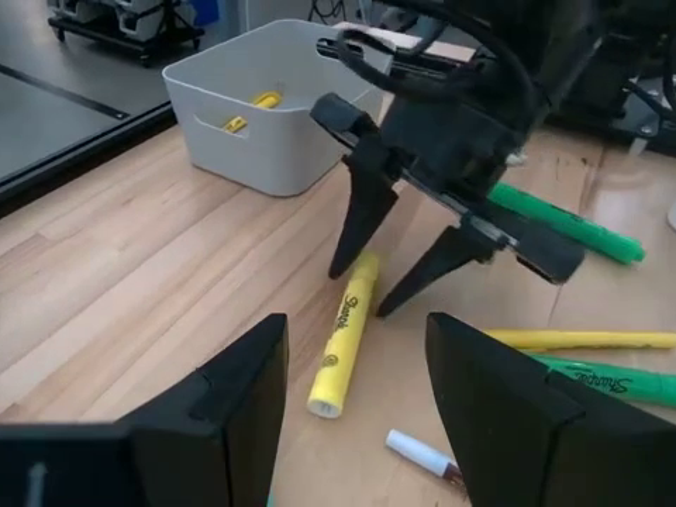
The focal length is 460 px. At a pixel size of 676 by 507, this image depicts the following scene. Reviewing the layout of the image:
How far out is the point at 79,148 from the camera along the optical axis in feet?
1.296

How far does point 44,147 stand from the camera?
6.681ft

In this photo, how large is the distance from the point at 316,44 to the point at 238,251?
277mm

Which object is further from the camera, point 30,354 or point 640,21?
point 640,21

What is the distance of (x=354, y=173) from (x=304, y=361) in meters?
0.117

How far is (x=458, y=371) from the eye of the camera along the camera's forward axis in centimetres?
8.7

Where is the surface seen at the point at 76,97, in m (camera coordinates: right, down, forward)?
(-1.428, -0.850, 2.422)

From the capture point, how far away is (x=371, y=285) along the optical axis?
29.7cm

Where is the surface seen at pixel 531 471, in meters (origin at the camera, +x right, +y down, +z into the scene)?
(0.027, 0.031, 0.065)

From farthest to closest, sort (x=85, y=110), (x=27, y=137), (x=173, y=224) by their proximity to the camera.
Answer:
(x=85, y=110), (x=27, y=137), (x=173, y=224)

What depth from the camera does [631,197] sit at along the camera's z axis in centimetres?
41.1

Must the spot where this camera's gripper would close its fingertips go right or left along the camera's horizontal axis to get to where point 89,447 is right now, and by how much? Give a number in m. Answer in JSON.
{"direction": "left", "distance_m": 0.025}

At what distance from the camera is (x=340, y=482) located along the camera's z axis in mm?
216

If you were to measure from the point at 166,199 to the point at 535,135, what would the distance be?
377 millimetres

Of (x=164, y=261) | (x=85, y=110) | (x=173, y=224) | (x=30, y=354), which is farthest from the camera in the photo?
(x=85, y=110)

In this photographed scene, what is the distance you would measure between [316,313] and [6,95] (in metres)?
2.937

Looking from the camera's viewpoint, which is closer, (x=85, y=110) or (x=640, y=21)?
(x=640, y=21)

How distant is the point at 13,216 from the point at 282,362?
0.356 m

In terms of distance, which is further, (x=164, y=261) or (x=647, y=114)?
(x=647, y=114)

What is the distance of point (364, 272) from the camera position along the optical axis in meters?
0.301

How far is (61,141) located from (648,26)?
2318mm

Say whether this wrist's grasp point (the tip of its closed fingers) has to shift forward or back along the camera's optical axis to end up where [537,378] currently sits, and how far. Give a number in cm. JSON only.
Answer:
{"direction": "back", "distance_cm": 3.8}

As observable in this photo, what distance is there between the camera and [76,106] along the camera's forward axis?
92.76 inches

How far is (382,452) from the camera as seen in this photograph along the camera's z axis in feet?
0.751

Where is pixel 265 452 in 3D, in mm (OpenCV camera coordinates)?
(-13, 36, 82)

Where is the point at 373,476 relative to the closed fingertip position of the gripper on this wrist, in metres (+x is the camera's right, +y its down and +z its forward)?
(0.012, 0.088, 0.110)

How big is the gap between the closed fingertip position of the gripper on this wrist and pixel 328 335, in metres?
0.175
